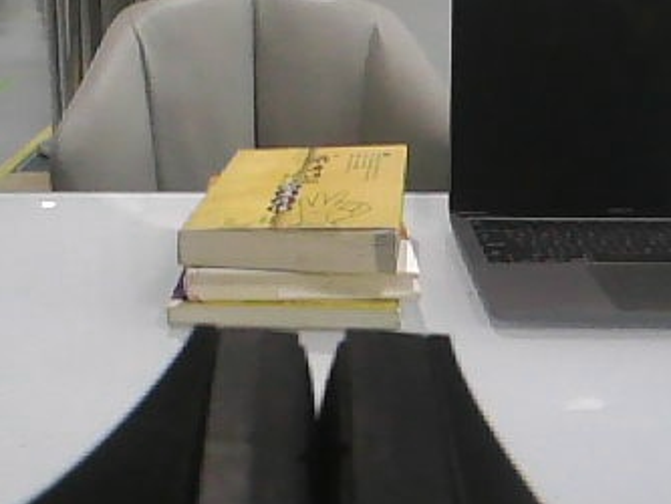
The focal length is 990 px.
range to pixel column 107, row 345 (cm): 64.1
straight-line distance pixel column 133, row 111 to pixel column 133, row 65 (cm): 5.9
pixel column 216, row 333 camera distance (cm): 11.4
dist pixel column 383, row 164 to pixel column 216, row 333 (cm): 68.5
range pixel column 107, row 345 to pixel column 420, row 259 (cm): 27.0
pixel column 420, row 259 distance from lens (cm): 79.6
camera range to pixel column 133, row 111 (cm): 118.3
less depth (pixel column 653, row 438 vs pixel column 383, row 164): pixel column 653, row 438
